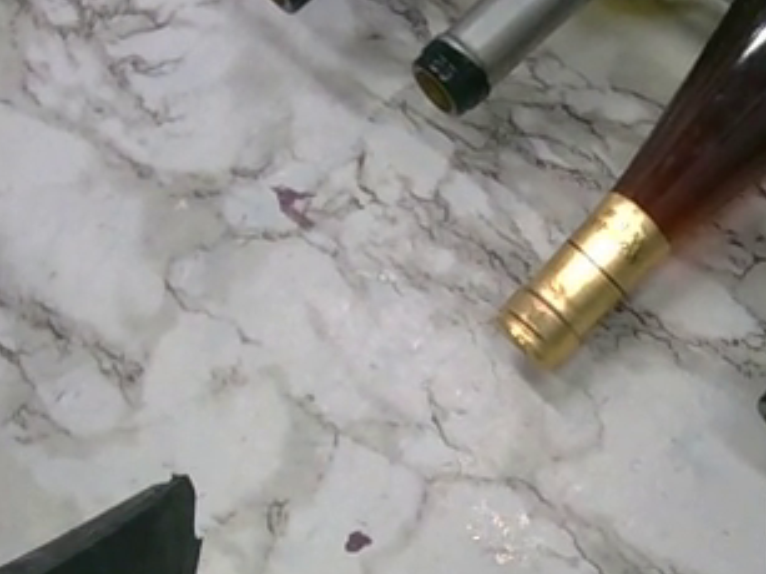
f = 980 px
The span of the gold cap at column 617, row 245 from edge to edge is 3 centimeters.
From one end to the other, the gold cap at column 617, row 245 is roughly 6 centimeters.
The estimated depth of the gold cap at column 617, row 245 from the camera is 34 centimeters.
